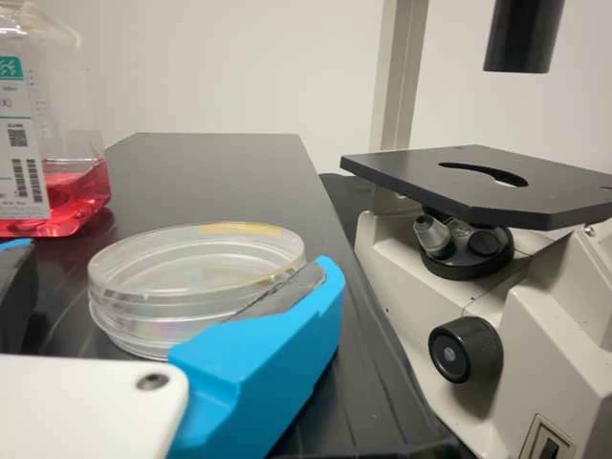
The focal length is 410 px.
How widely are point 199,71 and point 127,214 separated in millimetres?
679

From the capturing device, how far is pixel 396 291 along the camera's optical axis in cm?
41.0

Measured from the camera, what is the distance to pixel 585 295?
0.869 ft

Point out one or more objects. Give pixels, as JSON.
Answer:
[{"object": "petri dish", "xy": [192, 297]}]

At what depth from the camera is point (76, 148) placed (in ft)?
0.90

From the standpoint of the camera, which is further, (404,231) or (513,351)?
(404,231)

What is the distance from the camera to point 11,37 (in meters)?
0.22

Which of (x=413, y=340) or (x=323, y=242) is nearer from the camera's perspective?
(x=323, y=242)

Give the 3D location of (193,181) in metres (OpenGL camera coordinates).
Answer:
(-0.110, 0.046, -0.407)

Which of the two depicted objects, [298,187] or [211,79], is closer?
[298,187]

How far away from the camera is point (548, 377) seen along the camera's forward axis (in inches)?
10.36

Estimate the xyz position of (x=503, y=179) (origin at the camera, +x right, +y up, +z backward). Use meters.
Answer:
(0.174, 0.044, -0.371)

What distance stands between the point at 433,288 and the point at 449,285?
1.4 centimetres

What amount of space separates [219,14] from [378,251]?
687 millimetres

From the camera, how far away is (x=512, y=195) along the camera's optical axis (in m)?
0.29

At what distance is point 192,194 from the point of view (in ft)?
1.20

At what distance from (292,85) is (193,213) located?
71.5 cm

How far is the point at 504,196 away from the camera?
0.29 metres
